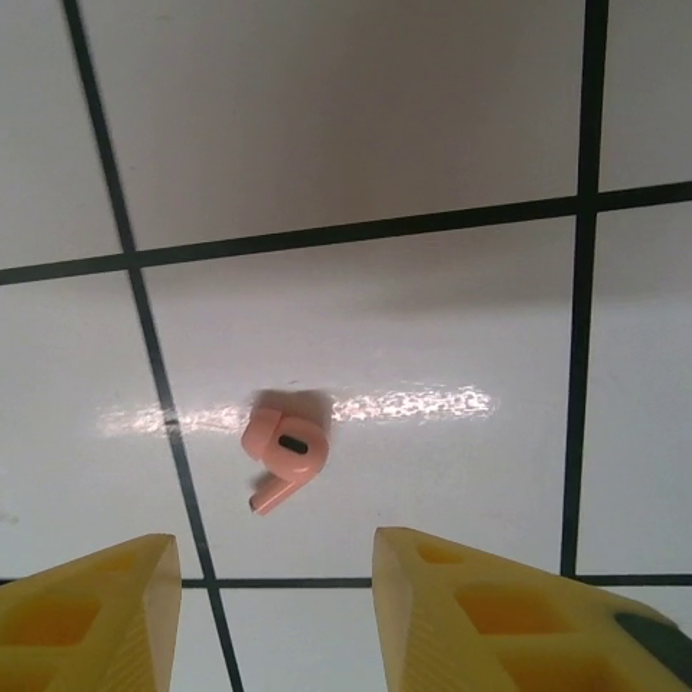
In gripper-forward terms, how far away is the pink earbud near x=289, y=446 from the tips? Answer in a sentence.
Answer: Moving straight along its axis, the tool tip reaches the level of the pink earbud near x=289, y=446 after 1.7 inches.
Is the white tile near x=283, y=114 positioned less than 2 inches from the arm's fingertips? Yes or no?
Answer: No.
